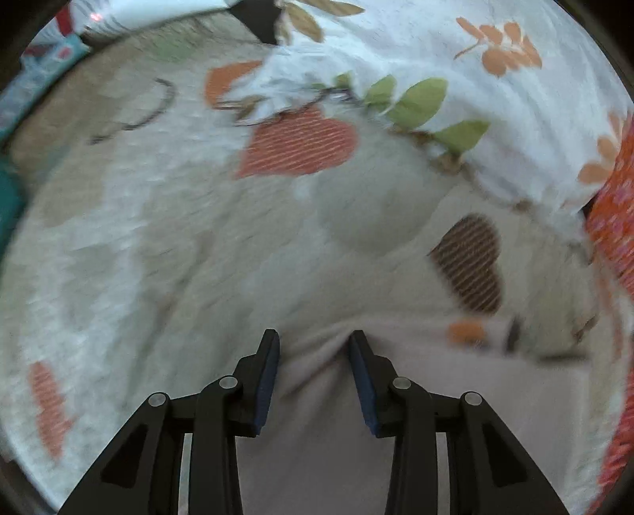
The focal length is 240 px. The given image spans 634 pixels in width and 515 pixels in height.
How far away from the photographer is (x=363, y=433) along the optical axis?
4.31 inches

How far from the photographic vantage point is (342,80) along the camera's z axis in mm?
159

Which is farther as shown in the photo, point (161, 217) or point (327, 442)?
point (161, 217)

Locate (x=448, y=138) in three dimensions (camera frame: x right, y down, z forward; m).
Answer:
(0.114, -0.112, 0.158)

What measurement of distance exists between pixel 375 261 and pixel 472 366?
3.64 inches

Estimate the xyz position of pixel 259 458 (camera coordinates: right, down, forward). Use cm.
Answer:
(-2.9, 10.1, 10.2)

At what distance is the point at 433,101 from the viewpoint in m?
0.141

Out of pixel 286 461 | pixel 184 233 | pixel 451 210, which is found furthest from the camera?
pixel 451 210

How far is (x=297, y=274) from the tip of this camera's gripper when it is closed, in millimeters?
37

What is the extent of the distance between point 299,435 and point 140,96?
1.184ft

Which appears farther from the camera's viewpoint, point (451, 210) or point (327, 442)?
point (451, 210)

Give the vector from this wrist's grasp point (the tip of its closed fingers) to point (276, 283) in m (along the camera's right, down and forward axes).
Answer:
(-0.021, -0.030, 0.004)

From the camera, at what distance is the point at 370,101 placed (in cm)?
16.4

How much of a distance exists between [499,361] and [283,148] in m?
0.214

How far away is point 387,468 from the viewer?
10.1 centimetres

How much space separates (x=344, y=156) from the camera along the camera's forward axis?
0.162 meters

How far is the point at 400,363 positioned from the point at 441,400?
0.053m

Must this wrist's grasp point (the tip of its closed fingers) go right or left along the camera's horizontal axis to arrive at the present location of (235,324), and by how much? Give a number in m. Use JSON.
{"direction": "left", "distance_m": 0.043}

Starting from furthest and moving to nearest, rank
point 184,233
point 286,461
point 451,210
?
point 451,210, point 184,233, point 286,461

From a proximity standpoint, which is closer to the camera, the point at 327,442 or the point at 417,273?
the point at 327,442

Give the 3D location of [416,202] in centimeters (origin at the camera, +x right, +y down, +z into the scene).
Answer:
(7.3, -4.9, 15.6)

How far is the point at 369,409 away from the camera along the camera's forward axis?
76 mm

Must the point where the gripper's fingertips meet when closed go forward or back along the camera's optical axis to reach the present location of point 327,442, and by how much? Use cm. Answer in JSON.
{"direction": "back", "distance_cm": 2.2}

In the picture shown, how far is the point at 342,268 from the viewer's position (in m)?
0.139

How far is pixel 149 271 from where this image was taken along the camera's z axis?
0.410 ft

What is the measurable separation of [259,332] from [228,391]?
5.4cm

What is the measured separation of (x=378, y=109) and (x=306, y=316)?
0.178m
